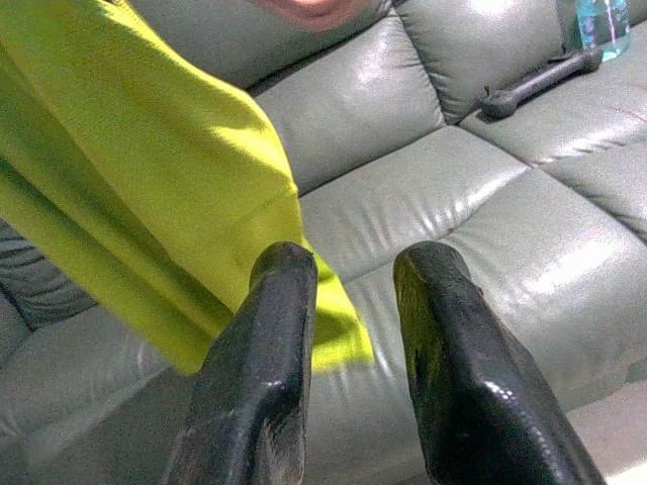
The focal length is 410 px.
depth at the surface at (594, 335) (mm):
447
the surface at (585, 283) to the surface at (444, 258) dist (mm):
441
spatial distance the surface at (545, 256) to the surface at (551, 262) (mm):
11
